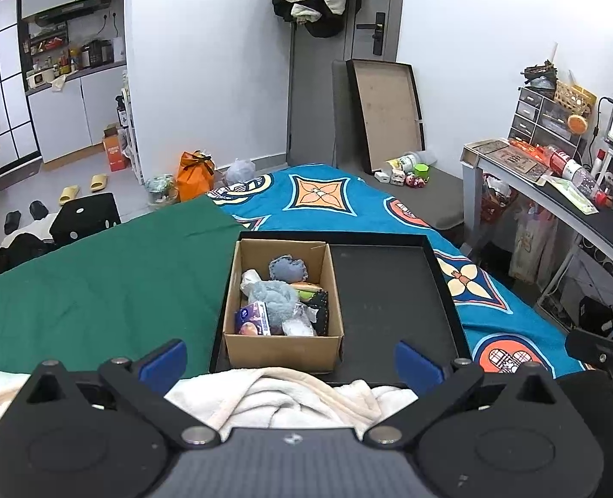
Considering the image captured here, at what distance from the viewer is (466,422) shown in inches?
2.24

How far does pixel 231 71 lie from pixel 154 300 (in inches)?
58.28

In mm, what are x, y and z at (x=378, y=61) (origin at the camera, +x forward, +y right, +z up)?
(1007, 269, 689)

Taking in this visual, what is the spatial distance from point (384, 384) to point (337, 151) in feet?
2.665

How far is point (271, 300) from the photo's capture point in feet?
1.484

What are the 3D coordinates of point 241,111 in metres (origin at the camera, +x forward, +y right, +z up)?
(1.726, -0.373, 0.812)

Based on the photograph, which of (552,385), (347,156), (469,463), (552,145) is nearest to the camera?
(469,463)

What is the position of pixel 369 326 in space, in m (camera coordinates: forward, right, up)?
(0.520, 0.107, -0.129)

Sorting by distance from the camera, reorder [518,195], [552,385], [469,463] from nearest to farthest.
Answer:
[469,463] → [552,385] → [518,195]

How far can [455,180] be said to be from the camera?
3.605 feet

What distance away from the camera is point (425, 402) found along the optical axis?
0.223ft

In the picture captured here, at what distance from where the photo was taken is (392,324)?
0.525 metres

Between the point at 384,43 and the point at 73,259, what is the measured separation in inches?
54.28

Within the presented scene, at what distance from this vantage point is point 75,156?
6.957 feet

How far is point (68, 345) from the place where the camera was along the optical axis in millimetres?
439

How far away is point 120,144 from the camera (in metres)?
1.849

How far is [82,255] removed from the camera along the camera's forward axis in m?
0.618

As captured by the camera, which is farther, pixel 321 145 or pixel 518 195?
pixel 321 145

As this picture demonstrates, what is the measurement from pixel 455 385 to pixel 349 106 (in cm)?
105.9

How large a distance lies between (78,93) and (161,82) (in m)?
1.208

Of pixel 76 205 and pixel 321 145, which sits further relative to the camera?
pixel 321 145

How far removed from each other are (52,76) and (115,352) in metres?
2.642

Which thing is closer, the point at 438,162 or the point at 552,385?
the point at 552,385
